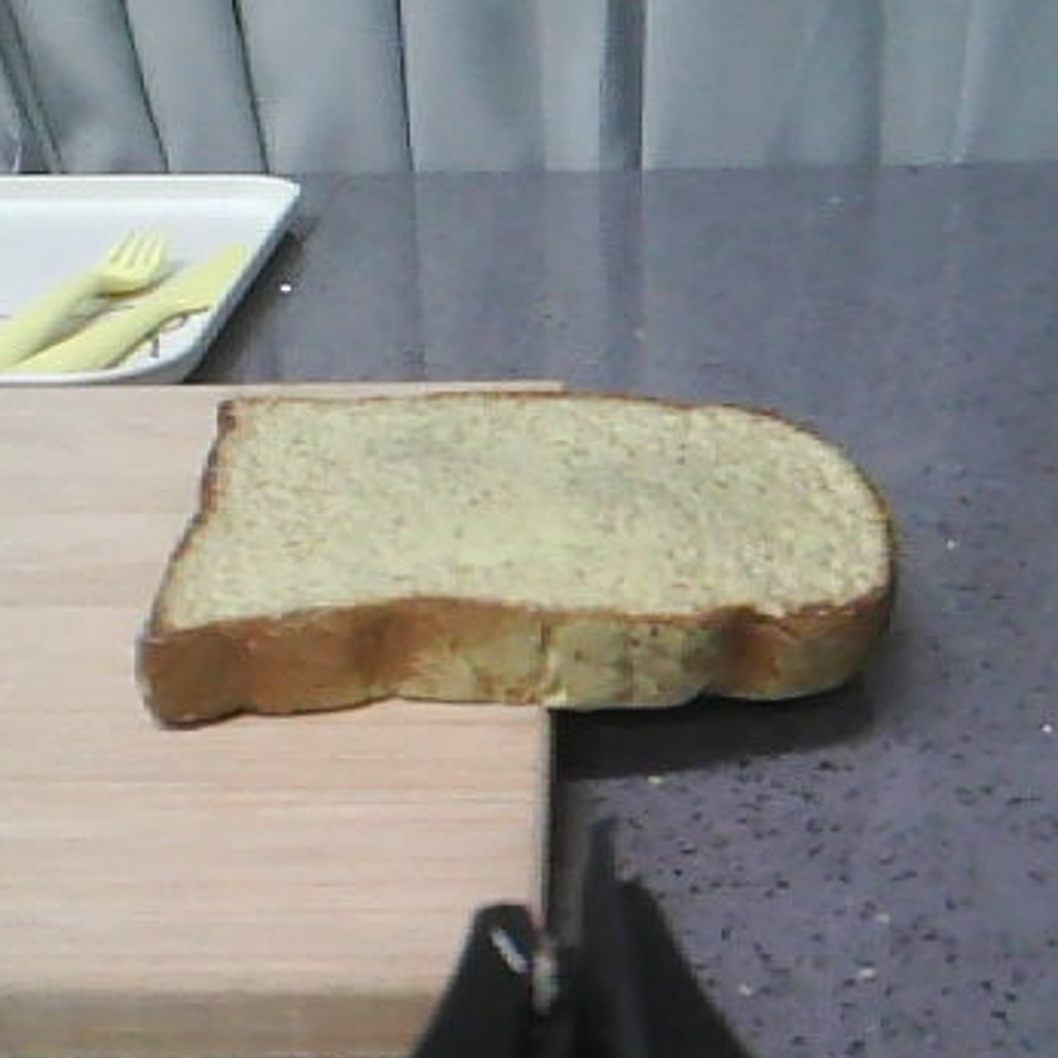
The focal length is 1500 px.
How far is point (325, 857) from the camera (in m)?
0.230
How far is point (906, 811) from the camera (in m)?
0.264
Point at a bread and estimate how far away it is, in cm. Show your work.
Position in the image: (524, 551)
Opposite edges: (169, 560), (890, 537)
Size in the image = √((890 - 169)² + (560 - 537)²) = 721 px
Real size ≈ 14.0 cm
Distance = focal length × real size / size in the image = 1500 × 14.0 / 721 = 29.1 cm
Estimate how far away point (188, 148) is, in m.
0.730
